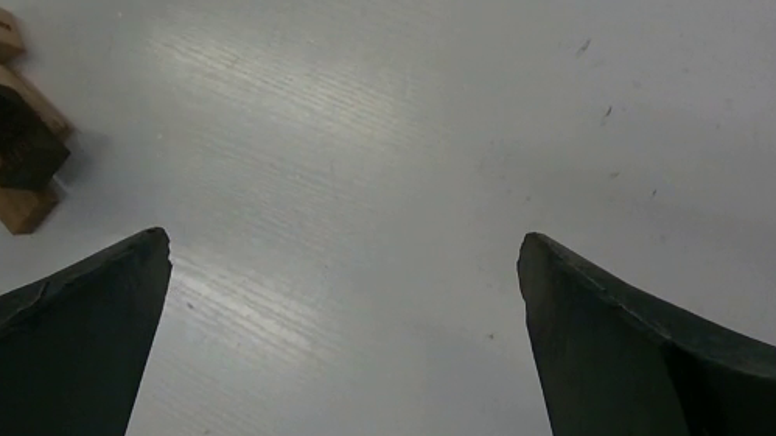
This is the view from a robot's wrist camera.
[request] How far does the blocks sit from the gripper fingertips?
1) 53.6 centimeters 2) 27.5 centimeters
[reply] 2) 27.5 centimeters
